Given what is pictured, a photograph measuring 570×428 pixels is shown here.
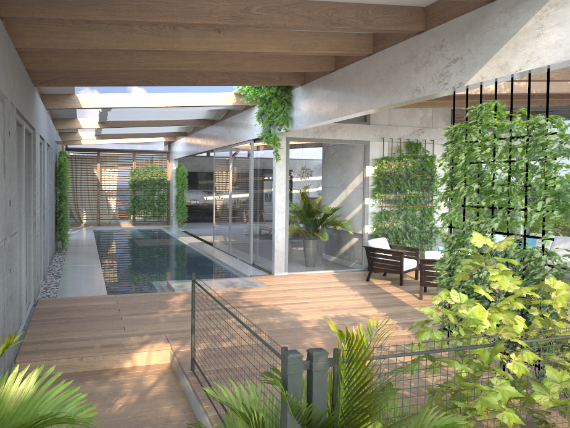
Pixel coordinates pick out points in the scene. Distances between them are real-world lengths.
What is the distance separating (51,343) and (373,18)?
4854 mm

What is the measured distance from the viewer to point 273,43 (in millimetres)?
6482

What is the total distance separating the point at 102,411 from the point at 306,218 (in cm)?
666

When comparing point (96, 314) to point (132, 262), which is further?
point (132, 262)

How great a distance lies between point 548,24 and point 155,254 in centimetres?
1133

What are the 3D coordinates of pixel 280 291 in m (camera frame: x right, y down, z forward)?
(-0.07, 1.26, 8.91)

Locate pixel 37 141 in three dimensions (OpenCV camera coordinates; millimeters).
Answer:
(-3628, -1067, 7977)

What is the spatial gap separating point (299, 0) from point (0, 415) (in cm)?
448

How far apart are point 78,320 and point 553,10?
6130mm

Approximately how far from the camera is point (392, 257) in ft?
31.7

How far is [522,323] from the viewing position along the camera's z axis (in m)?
3.20

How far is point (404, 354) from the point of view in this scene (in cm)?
291

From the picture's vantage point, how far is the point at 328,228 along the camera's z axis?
10939 millimetres

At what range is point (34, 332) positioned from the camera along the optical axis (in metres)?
6.30

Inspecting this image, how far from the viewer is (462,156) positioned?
17.3 ft

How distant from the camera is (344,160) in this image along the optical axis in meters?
11.0

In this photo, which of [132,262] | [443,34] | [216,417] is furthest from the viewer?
[132,262]

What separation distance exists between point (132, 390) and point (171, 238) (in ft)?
43.4

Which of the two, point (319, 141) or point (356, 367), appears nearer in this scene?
point (356, 367)

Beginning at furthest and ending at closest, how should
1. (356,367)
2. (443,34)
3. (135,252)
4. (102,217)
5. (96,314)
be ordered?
(102,217)
(135,252)
(96,314)
(443,34)
(356,367)

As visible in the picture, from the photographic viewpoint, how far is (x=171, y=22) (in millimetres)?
4971

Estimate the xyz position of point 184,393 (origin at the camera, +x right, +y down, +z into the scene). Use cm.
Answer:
(-92, 163, 502)

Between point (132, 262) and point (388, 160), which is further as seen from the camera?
point (132, 262)
